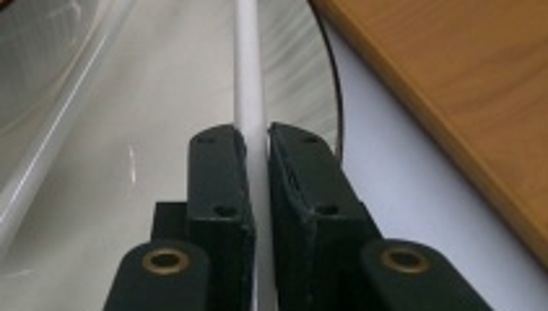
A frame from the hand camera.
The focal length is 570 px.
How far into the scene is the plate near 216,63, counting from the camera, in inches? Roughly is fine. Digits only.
6
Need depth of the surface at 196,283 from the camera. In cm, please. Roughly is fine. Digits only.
7
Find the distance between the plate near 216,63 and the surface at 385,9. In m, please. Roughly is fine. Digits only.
0.06
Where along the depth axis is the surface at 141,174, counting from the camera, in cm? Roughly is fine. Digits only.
15
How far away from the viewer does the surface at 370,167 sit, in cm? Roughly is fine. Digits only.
16
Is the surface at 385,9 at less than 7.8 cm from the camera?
no
